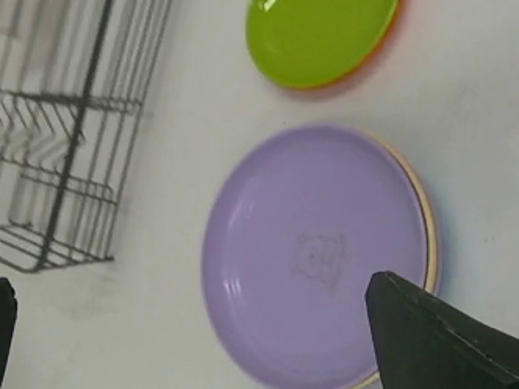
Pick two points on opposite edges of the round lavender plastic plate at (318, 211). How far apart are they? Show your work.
True size ~ 19.8 cm
Edges: (249, 373), (373, 141)
Size in pixels = sqrt((373 - 249)**2 + (373 - 141)**2) = 263 px
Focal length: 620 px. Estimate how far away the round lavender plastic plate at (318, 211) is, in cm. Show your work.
Depth = focal length * true size / size in pixels = 620 * 19.8 / 263 = 46.7 cm
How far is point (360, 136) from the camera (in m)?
0.438
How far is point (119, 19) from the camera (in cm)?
72.3
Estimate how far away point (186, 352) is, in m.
0.575
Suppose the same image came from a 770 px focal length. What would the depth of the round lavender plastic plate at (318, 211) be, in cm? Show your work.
Depth = focal length * true size / size in pixels = 770 * 19.8 / 263 = 58.0 cm
